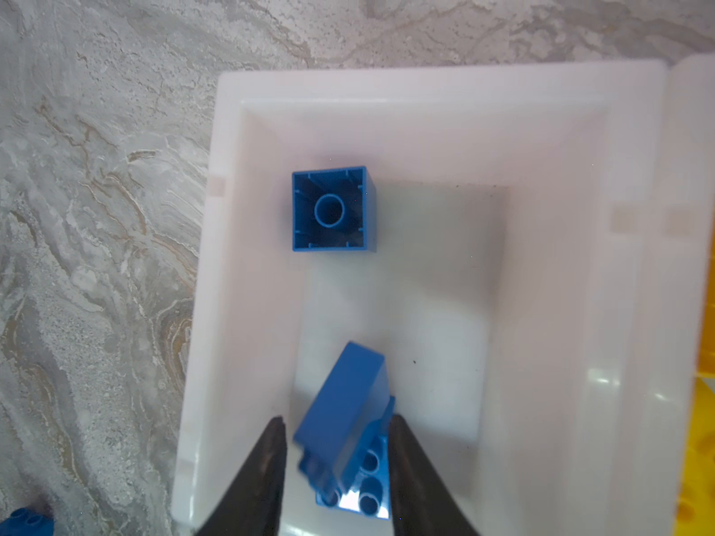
Of the two, the upturned blue brick at (333,209) and the point at (65,110), the farther is the point at (65,110).
For the studded blue brick at (367,483) versus the containers at (414,93), closer to the camera is the containers.
Depth comparison of the point at (208,509) and the point at (477,397): the farther is the point at (477,397).
The point at (186,229) appears at a camera distance of 19 cm.
The distance separating the upturned blue brick at (333,209) and the studded blue brick at (367,483) is roughly 11 cm.
Relative to the camera, the point at (9,108) sits at a depth of 22 cm.
The point at (452,487) has a depth from the camera of 16 cm.
The range from the camera to the point at (277,30) is 17 cm.
